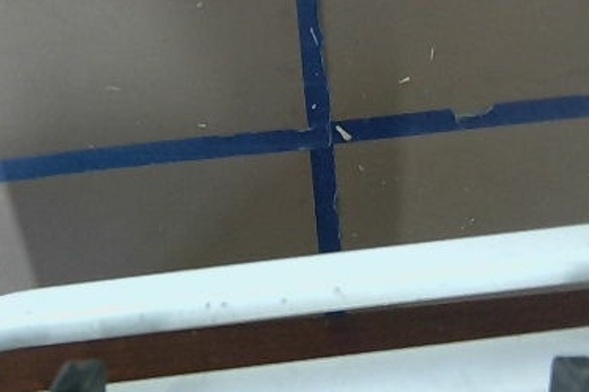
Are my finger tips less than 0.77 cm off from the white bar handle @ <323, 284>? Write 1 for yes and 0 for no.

0

